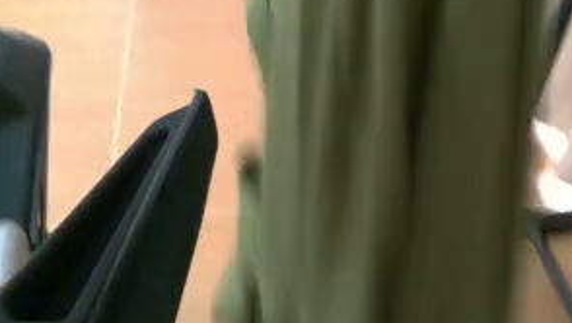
### If I'm looking through this camera, how far away is the surface at (x=563, y=215)? Measure in feet. A rough figure will do.
~3 feet

### Is the surface at (x=543, y=308) nearer to the camera than the surface at (x=43, y=65), or the other way round?
the surface at (x=43, y=65)

### What's the distance to the surface at (x=141, y=20) from the camera position? Measure in feet. A rough figure will do.
~5 feet

### Tell me the distance from the viewpoint to the surface at (x=92, y=72). Measure in feet. A rough figure will do.
~4 feet

### Estimate how far from the lens the surface at (x=78, y=63) is. Measure in feet. A rough figure will do.
~5 feet

### The surface at (x=92, y=90): less than 2 feet from camera? Reply YES or NO.
NO

